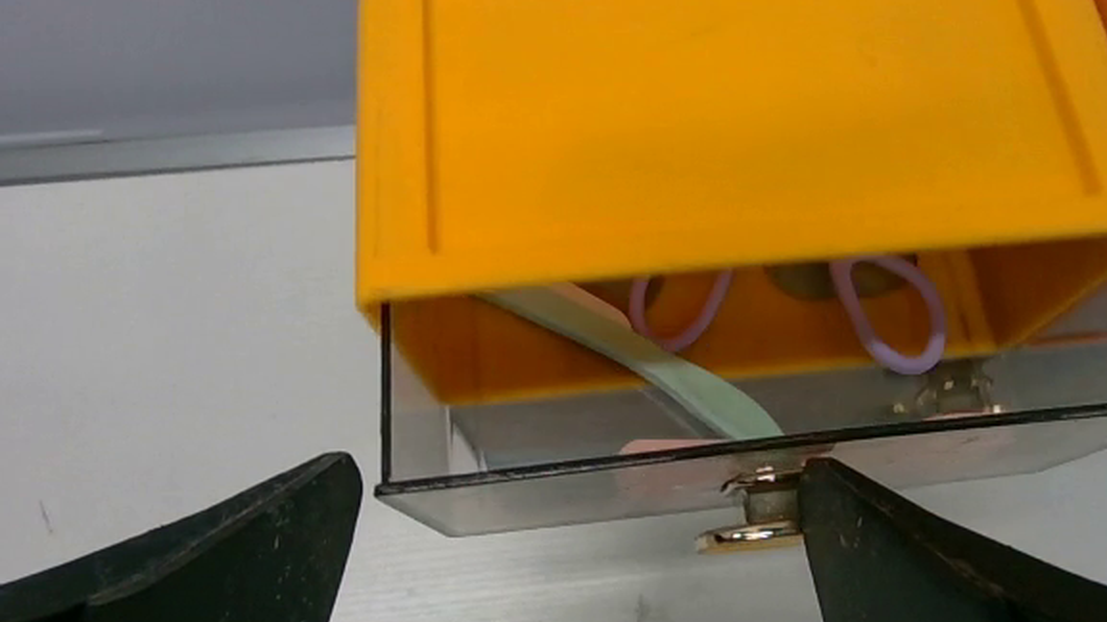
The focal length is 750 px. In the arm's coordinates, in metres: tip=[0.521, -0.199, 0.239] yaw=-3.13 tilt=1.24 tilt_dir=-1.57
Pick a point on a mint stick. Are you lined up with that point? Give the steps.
Mint stick: pixel (672, 375)
Spot straight below the gripper: (581, 582)
Error right in the picture ≈ 0.024 m
Error up in the picture ≈ 0.037 m
Picture right, in the arm's axes = (cos(yaw), sin(yaw)) = (cos(-3.13), sin(-3.13)) = (-1.000, -0.012)
Picture up, in the arm's axes = (-sin(yaw), cos(yaw)) = (0.012, -1.000)
Move = error right * picture right + error up * picture up = 0.024 * (-1.000, -0.012) + 0.037 * (0.012, -1.000) = (-0.024, -0.037) m
Target = tip + move = (0.521, -0.199) + (-0.024, -0.037) = (0.497, -0.236) m
Length of the move = sqrt((-0.024)^2 + (-0.037)^2) = 0.044 m
Lined up (within 0.02 m)? 0.044 >= 0.02, so no
